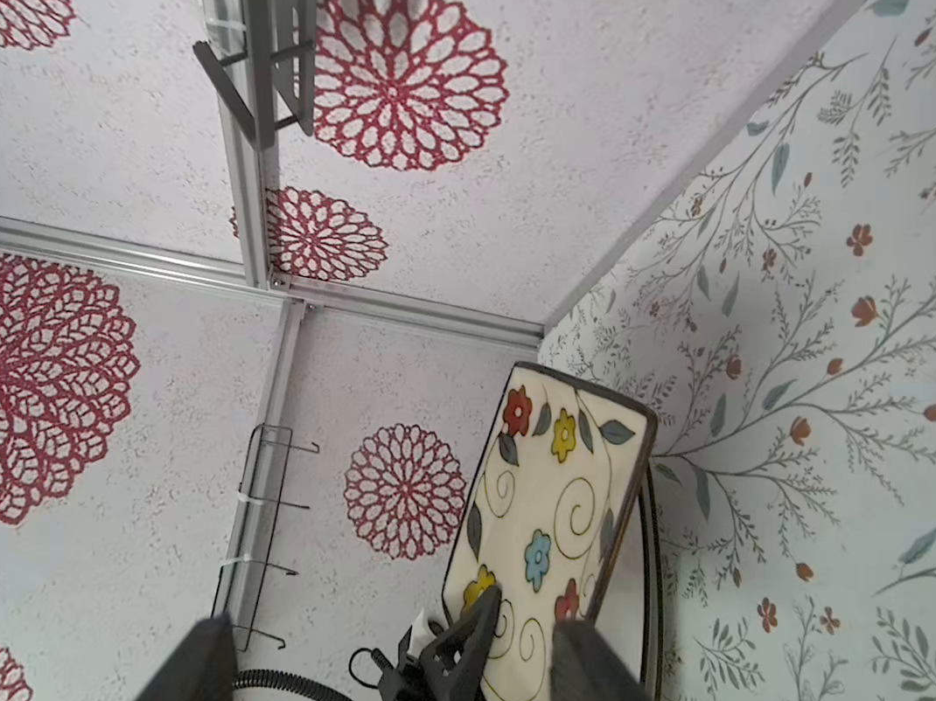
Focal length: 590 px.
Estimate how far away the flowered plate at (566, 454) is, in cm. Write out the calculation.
Real span: about 21.3 cm
Opposite edges: (483, 695), (592, 385)
Apparent span = sqrt((592 - 483)^2 + (695 - 385)^2) = 329 px
Distance from the camera = focal length * real span / apparent span = 590 * 21.3 / 329 = 38.2 cm
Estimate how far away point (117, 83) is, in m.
0.574
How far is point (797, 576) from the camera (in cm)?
33.5
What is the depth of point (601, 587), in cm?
32.4
